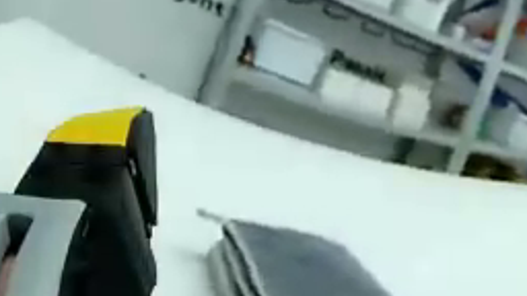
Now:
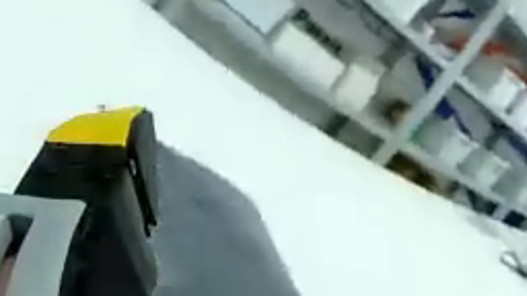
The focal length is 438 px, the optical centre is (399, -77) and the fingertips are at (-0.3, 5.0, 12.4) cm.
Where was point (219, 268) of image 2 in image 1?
out of view
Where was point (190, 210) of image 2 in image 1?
[295, 266]
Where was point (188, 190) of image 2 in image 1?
[288, 251]
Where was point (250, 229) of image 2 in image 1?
[347, 267]
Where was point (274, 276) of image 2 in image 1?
out of view
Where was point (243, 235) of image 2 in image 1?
[344, 273]
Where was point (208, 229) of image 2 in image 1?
[315, 277]
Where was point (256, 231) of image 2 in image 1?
[353, 267]
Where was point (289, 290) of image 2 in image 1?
out of view
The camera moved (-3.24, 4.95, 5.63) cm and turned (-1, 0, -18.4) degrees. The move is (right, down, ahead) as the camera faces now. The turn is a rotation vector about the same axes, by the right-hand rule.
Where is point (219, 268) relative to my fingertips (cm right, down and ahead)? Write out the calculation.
In image 1: out of view, so can't triangulate
Estimated depth ≈ 18.8 cm
Right of the camera ≈ -11.1 cm
Down from the camera ≈ 21.2 cm
Offset = (right, down, depth) − fingertips = (-11.1, 21.2, 18.8) − (-0.3, 5.0, 12.4) = (-10.8, 16.2, 6.4) cm
Between the fingers? no
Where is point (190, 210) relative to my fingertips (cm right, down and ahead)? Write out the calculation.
In image 1: (295, 266)
Lens distortion: too large to triangulate
Estimated depth ≈ 22.8 cm
Right of the camera ≈ -14.5 cm
Down from the camera ≈ 19.9 cm
Offset = (right, down, depth) − fingertips = (-14.5, 19.9, 22.8) − (-0.3, 5.0, 12.4) = (-14.2, 14.9, 10.4) cm
Between the fingers? no
